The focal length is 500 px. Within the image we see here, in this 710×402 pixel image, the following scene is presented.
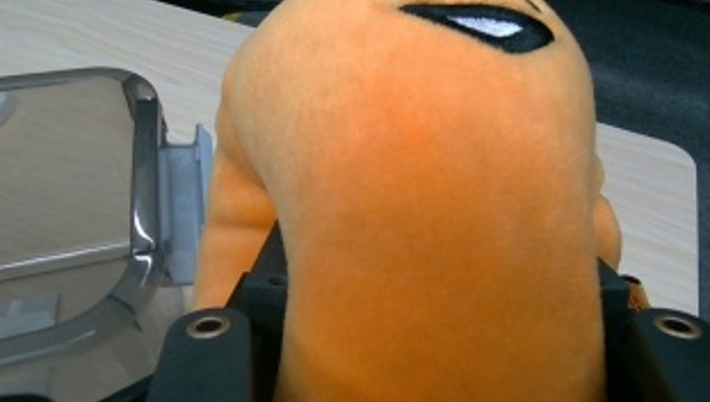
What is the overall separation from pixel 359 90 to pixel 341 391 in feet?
0.132

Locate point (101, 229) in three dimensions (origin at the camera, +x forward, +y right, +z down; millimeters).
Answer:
(333, -167, 19)

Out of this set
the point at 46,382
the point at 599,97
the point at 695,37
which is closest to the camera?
the point at 46,382

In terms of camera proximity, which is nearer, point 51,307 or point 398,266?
point 398,266

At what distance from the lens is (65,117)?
0.279 m

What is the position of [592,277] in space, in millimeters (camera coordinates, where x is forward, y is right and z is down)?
(69, 34, 11)

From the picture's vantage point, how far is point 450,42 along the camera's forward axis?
6.6 cm

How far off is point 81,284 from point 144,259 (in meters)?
0.176

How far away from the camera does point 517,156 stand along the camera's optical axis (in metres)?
0.064

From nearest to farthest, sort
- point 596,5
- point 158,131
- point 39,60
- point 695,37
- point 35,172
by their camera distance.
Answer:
point 158,131, point 35,172, point 39,60, point 695,37, point 596,5

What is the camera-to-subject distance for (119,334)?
17.7 centimetres

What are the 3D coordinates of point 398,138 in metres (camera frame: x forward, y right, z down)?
(0.064, 0.006, -0.008)

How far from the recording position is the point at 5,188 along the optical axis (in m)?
0.301

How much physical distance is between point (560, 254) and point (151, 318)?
0.555ft

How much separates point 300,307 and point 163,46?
0.512m

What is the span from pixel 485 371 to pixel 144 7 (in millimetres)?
606

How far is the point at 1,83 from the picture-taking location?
267mm

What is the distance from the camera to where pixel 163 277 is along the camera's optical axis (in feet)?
0.637

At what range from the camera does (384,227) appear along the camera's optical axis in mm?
64

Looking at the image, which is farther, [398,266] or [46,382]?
[46,382]

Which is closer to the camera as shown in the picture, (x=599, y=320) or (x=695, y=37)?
(x=599, y=320)

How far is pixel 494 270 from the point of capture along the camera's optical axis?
6.4 centimetres

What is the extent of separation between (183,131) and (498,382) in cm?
40.9
